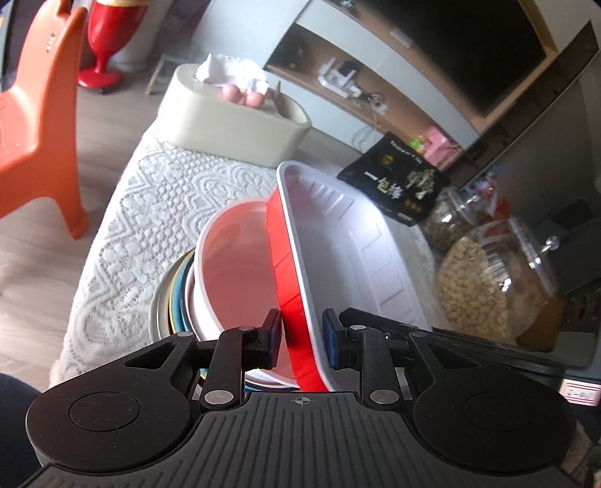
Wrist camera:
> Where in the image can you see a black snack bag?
(397, 180)
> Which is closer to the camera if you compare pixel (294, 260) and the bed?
bed not found
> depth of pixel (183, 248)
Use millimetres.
302 millimetres
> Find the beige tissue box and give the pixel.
(233, 116)
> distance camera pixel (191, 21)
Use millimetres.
1151 millimetres
